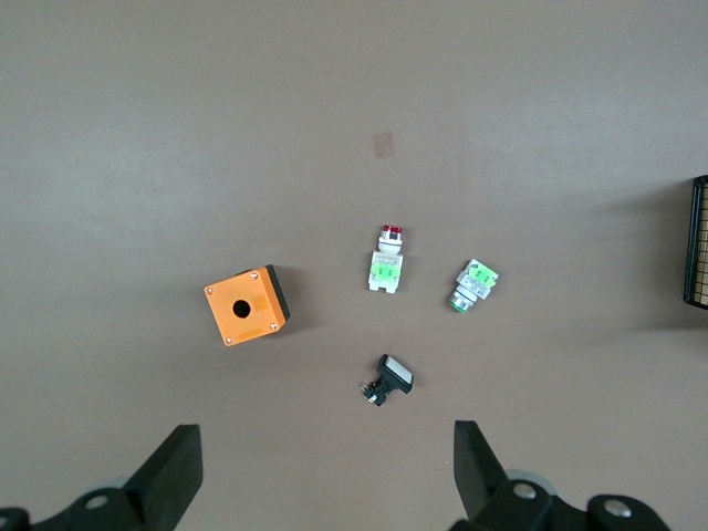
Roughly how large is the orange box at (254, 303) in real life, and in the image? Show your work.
Real span ≈ 8.6 cm
Edges: (215, 318), (282, 293)
Span in the image = √((282 - 215)² + (318 - 293)²) = 72 px
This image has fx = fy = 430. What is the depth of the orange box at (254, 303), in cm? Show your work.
Distance = focal length · real span / span in the image = 430 · 8.6 / 72 = 51.4 cm
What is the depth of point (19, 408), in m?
0.611
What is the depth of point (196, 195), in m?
0.553
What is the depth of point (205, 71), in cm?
53.1
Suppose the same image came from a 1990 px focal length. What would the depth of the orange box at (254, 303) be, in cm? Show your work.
Distance = focal length · real span / span in the image = 1990 · 8.6 / 72 = 237.7 cm
